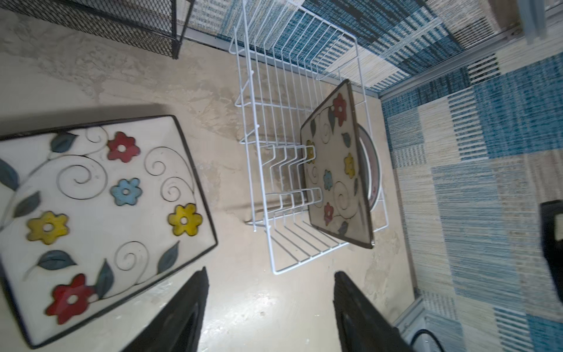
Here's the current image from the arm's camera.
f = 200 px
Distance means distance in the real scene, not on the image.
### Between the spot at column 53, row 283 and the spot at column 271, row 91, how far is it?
44.8 cm

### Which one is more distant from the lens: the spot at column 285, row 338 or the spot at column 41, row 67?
the spot at column 285, row 338

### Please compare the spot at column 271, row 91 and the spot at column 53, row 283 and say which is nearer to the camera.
the spot at column 53, row 283

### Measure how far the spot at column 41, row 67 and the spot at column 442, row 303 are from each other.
113.6 cm

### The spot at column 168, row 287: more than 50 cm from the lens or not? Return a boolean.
false

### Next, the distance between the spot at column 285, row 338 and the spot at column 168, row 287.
25.6 cm

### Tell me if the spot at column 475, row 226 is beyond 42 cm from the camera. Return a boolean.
true

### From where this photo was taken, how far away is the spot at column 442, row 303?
68.6 cm

